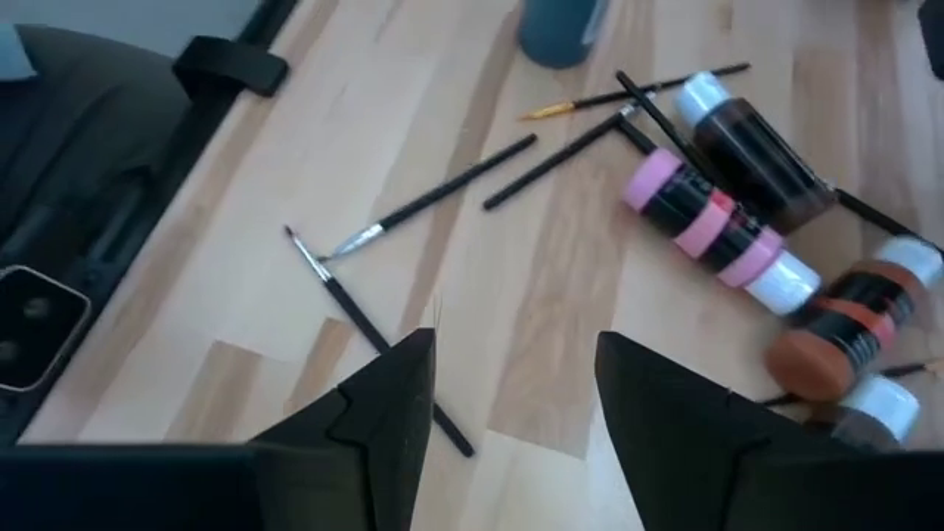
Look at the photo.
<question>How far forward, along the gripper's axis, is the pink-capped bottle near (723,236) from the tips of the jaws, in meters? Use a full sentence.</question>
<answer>Moving straight along its axis, the tool tip reaches the level of the pink-capped bottle near (723,236) after 0.125 m.</answer>
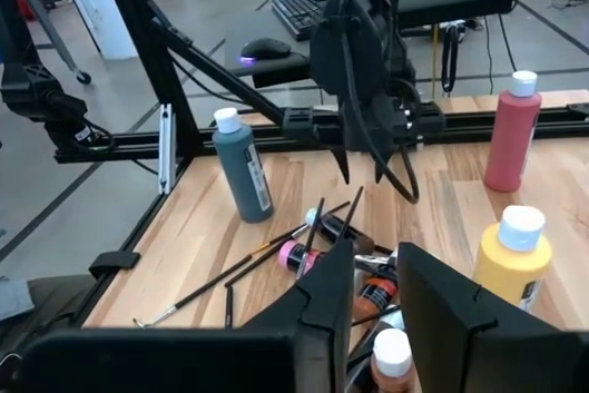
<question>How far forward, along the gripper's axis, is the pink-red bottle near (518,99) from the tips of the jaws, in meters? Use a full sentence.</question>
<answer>Moving straight along its axis, the tool tip reaches the level of the pink-red bottle near (518,99) after 0.358 m.</answer>
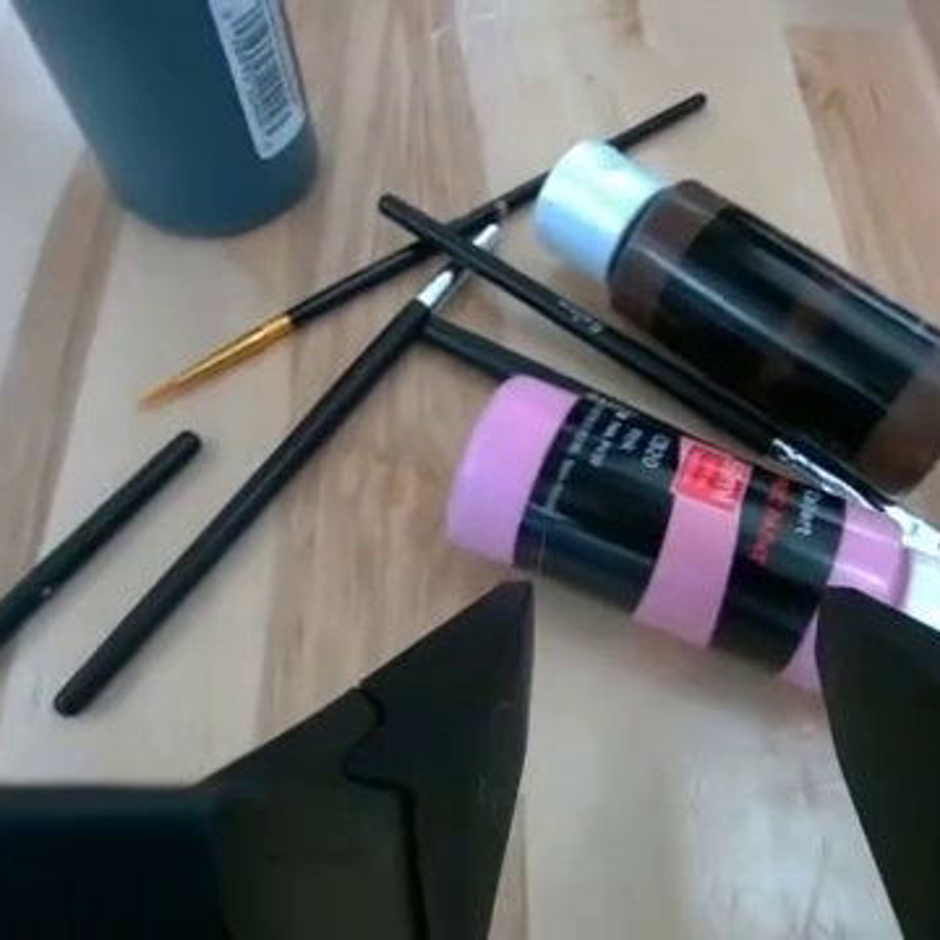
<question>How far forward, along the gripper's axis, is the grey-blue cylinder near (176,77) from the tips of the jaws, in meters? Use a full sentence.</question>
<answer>Moving straight along its axis, the tool tip reaches the level of the grey-blue cylinder near (176,77) after 0.086 m.</answer>
